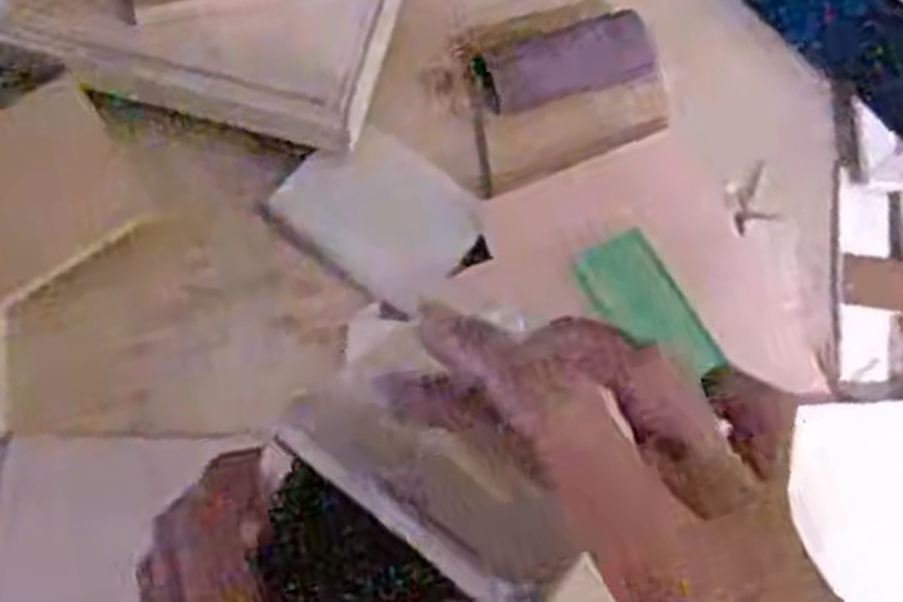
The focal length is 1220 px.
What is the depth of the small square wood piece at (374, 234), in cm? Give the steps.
Edge pixels: (304, 158), (455, 274)
Physical size ~ 10.6 cm
Size in pixels = sqrt((455 - 304)**2 + (274 - 158)**2) = 190 px
Depth = focal length * physical size / size in pixels = 1220 * 10.6 / 190 = 68.1 cm
